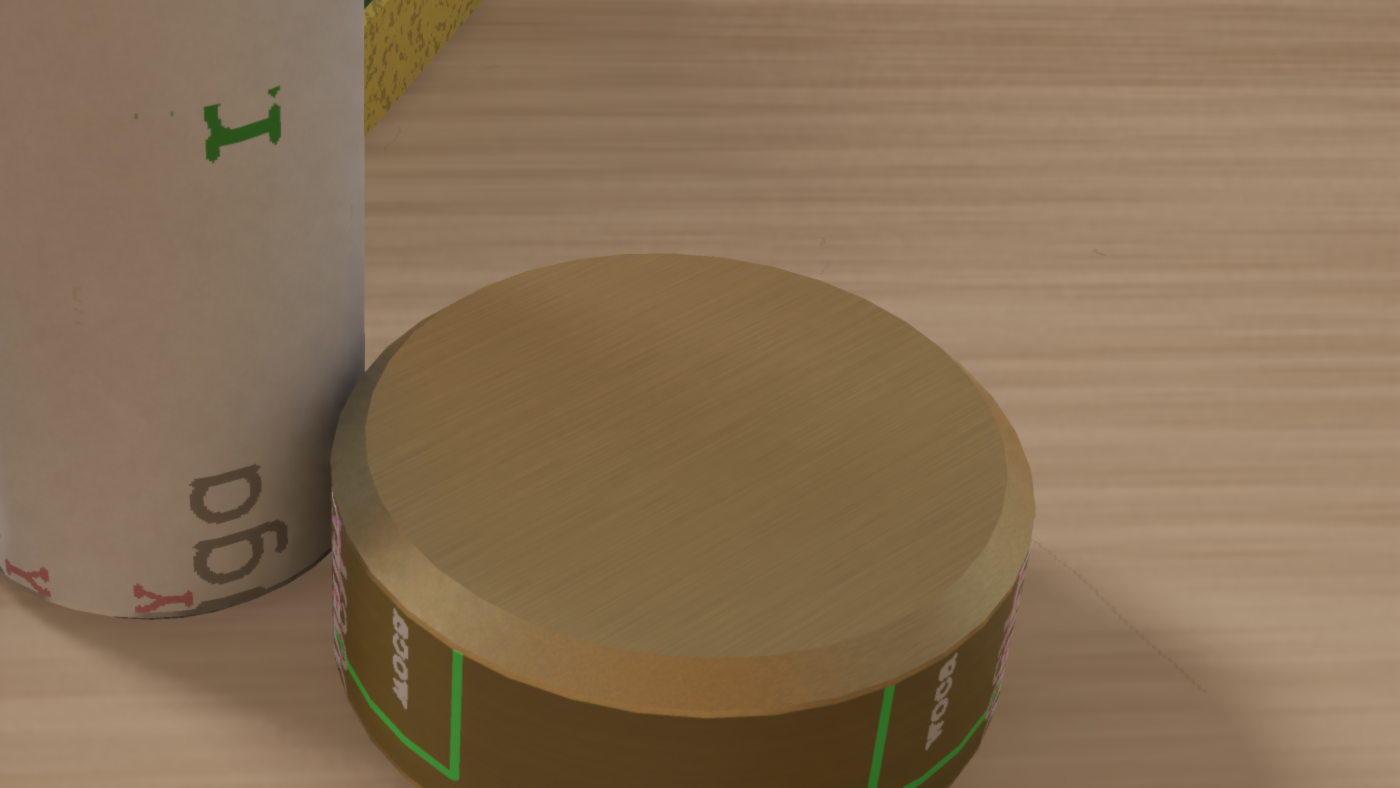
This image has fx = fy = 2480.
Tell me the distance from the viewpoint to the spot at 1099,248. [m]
0.401 m
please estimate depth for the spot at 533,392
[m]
0.302 m
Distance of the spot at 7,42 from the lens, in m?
0.261 m
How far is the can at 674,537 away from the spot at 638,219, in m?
0.123 m
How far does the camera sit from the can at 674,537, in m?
0.283 m
